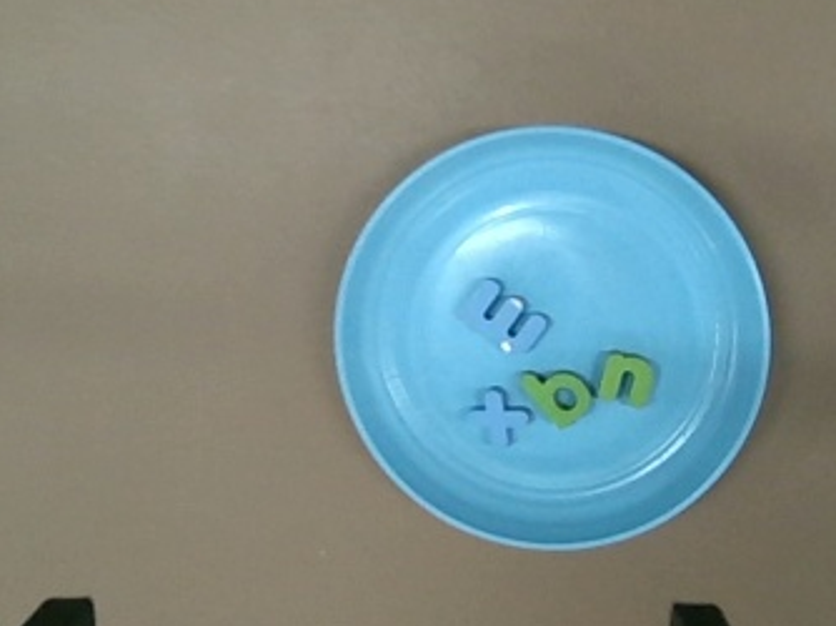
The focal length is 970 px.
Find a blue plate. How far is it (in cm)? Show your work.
Location: (554, 311)
Edges: (336, 338), (769, 338)
Size in pixels = 769 - 336 = 433 px
Actual size ≈ 19.8 cm
Depth = focal length * actual size / size in pixels = 970 * 19.8 / 433 = 44.4 cm
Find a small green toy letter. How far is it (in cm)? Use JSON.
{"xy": [544, 391], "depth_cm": 46.4}
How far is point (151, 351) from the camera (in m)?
0.505
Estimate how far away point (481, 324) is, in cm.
46.2
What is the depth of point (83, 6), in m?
0.482
